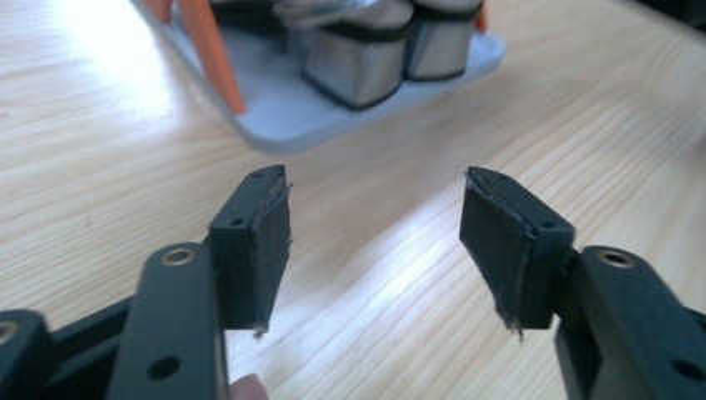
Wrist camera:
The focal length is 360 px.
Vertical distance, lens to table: 0.154 m.
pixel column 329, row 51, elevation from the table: 0.040 m.
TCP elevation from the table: 0.073 m.
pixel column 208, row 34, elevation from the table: 0.047 m.
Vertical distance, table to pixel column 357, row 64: 0.040 m.
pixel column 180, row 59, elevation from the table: 0.000 m.
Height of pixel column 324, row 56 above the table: 0.035 m.
